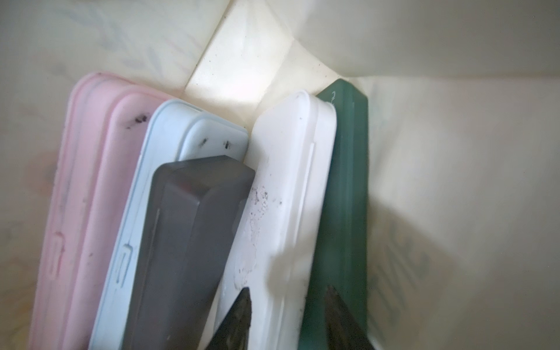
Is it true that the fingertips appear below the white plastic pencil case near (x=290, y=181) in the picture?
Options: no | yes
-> yes
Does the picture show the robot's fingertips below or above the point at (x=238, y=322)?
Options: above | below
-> above
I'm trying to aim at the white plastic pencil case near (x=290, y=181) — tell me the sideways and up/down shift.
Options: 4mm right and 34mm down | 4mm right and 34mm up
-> 4mm right and 34mm up
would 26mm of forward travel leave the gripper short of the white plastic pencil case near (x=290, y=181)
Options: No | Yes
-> Yes
